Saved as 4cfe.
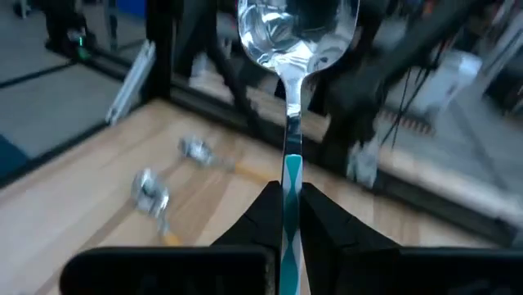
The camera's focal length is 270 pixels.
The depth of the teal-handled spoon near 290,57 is 13.3 centimetres.
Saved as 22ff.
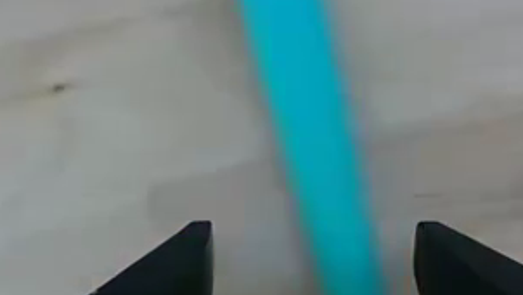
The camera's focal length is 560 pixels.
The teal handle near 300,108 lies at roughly 11.9 centimetres from the camera.
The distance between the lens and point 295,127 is 11.8 centimetres.
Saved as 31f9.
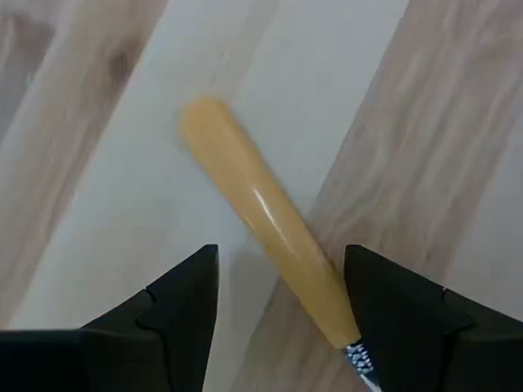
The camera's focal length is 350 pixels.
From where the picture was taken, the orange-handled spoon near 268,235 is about 11.7 centimetres away.
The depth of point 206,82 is 13.3 centimetres.
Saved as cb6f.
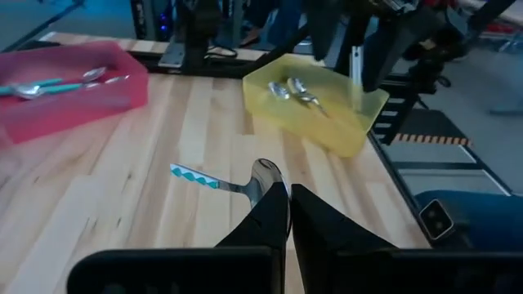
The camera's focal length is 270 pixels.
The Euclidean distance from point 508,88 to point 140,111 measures 410.5 centimetres.
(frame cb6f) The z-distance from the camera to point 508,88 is 309.6 centimetres.
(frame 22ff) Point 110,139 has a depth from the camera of 12.8 centimetres.
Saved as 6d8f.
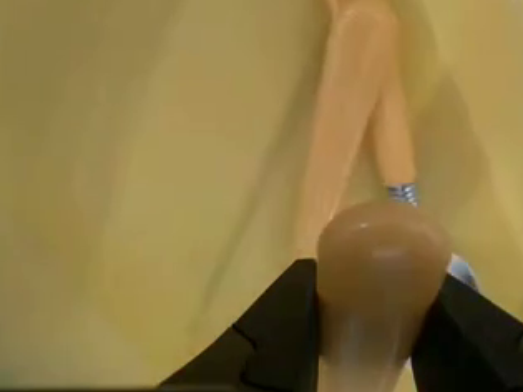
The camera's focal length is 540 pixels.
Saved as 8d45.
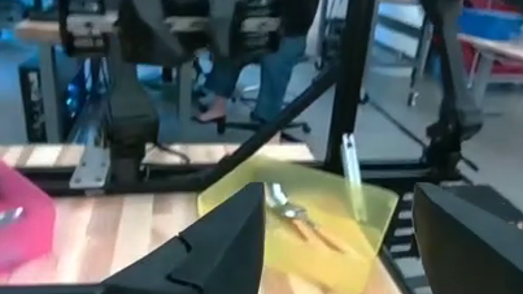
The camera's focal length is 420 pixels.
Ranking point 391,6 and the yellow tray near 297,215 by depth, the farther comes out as point 391,6.
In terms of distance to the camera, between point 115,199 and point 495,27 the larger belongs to point 495,27.
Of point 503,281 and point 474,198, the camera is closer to point 503,281.
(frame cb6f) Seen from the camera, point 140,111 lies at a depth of 50.3 centimetres.
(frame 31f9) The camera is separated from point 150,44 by 13.9 centimetres.
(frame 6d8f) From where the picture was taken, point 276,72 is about 17.5 centimetres away.
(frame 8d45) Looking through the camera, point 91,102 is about 278.7 centimetres away.
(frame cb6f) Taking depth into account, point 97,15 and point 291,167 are 353.2 centimetres apart.
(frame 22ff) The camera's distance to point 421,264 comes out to 10.2 centimetres.
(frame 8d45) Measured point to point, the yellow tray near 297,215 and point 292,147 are 26.8 centimetres apart.
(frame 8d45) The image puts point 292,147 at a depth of 91.3 centimetres.
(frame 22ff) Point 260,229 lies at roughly 12.0 centimetres from the camera.
